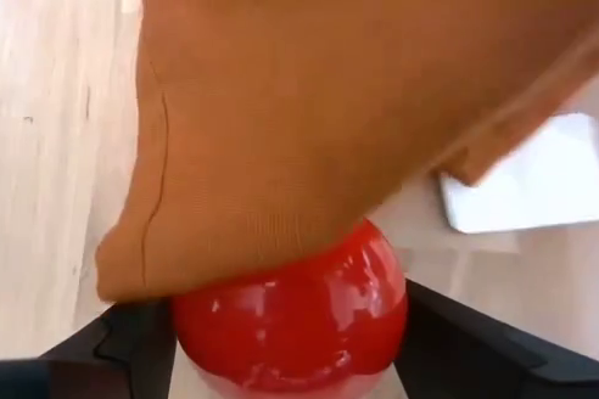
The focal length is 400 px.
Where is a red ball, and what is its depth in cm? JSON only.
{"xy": [290, 330], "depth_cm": 7.3}
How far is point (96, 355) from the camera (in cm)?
6.2
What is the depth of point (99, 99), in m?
0.145
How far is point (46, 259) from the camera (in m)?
0.132
